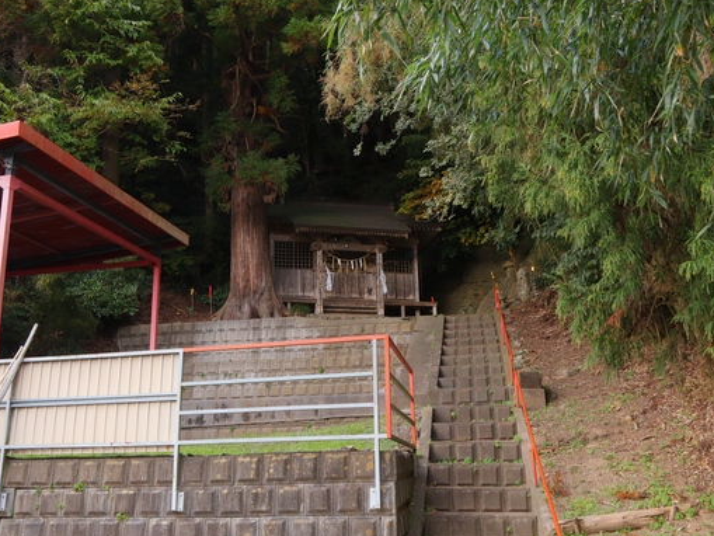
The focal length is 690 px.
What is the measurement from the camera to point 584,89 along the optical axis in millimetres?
5004

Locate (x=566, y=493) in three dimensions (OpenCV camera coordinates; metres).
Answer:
(2.30, 2.48, 7.57)

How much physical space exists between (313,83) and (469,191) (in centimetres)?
992

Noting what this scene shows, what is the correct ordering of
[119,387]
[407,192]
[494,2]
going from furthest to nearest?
[407,192]
[119,387]
[494,2]

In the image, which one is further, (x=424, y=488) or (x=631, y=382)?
(x=631, y=382)

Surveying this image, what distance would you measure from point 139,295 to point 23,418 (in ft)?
38.5

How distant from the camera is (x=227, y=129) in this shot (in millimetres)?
17154

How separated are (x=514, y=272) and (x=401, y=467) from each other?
48.5 feet

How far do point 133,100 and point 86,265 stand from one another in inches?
213

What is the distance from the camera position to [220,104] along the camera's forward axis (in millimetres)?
20797

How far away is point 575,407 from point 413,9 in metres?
6.23

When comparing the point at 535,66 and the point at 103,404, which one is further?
the point at 103,404

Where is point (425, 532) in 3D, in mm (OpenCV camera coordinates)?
(657, 2529, 6584)

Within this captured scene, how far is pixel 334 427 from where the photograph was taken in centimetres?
1036

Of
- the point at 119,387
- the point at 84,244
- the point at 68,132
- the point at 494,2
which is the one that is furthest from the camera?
the point at 68,132

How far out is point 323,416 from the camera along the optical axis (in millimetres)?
11122

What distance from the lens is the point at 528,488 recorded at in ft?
23.2

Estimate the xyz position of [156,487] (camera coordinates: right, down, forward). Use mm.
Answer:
(-1713, 1875, 5906)

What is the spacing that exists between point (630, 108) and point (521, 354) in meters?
8.40

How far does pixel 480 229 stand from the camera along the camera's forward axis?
19.2m

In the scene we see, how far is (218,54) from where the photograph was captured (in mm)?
17582

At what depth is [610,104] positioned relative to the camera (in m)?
5.06

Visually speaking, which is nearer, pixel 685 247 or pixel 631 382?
pixel 685 247
